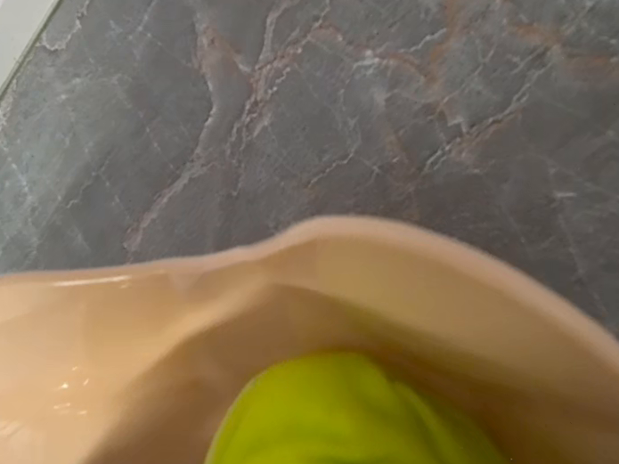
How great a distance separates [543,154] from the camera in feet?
0.395

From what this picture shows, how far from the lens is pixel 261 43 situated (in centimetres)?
15.3

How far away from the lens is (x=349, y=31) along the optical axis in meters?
0.139

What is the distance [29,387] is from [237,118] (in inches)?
3.04

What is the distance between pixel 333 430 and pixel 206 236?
0.336ft

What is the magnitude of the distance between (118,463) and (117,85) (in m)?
0.101

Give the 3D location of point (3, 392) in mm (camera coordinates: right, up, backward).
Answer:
(-65, -31, -135)

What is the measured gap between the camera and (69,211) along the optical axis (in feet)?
0.684

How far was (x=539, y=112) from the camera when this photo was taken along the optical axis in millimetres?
119

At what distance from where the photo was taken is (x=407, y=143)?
13.6 cm

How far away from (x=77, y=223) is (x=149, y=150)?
0.044m

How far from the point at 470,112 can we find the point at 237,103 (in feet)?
0.212

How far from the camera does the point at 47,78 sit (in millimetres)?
201

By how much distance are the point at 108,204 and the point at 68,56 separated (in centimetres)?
4.7

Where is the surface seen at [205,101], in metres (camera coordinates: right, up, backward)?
(-0.029, 0.035, -0.167)

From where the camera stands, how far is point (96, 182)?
0.198 m

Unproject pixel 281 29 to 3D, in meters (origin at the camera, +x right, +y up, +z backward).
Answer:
(-0.007, 0.048, -0.149)

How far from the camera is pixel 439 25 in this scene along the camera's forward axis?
0.416 ft
